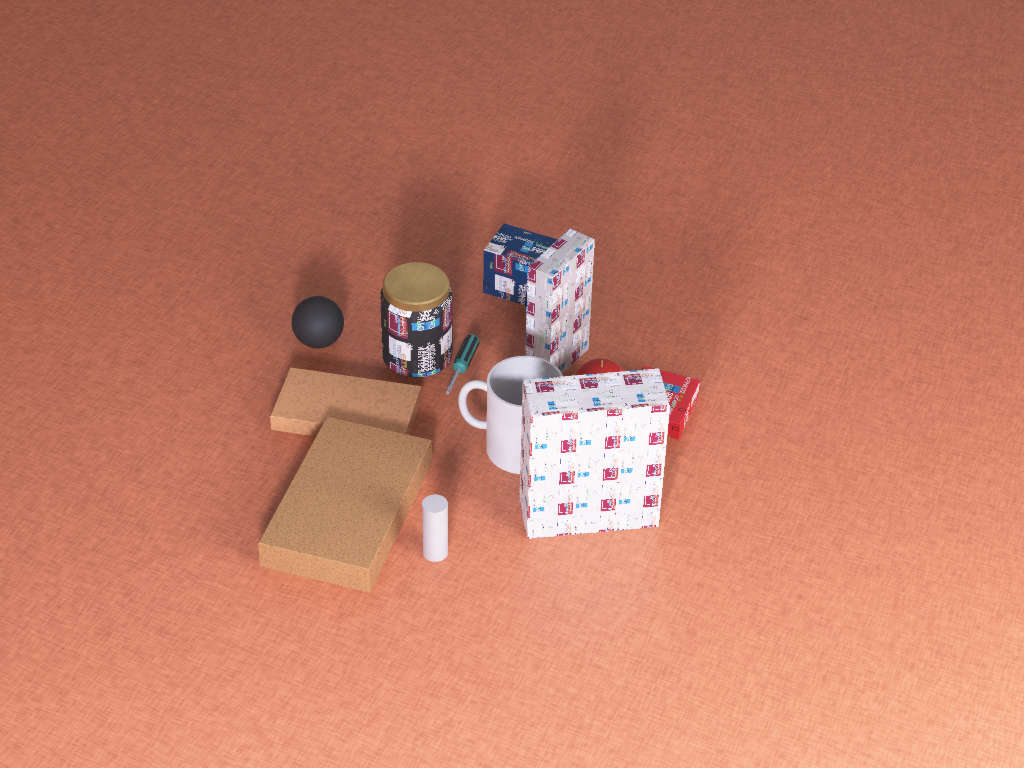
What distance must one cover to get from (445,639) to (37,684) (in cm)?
44.4

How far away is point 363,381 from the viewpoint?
2.587m

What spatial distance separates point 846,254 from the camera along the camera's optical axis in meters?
2.829

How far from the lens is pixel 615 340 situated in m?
2.689

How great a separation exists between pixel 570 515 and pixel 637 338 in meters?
0.365

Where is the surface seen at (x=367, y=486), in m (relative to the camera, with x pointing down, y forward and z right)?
(0.119, 2.430, -0.168)

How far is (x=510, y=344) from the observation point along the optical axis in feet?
8.792

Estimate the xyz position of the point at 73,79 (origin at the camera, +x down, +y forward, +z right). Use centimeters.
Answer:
(-45.3, 310.5, -65.2)

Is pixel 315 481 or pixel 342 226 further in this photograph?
pixel 342 226

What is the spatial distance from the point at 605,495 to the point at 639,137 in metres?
0.795

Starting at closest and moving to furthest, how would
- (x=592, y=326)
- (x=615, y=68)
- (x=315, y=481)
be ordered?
(x=315, y=481) < (x=592, y=326) < (x=615, y=68)

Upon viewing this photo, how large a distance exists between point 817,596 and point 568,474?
31.5cm

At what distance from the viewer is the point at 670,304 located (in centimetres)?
274.4

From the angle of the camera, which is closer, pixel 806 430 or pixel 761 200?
pixel 806 430

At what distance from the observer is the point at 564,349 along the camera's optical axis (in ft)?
8.567

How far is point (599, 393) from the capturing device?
232.5cm

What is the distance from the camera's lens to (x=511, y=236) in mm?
2727
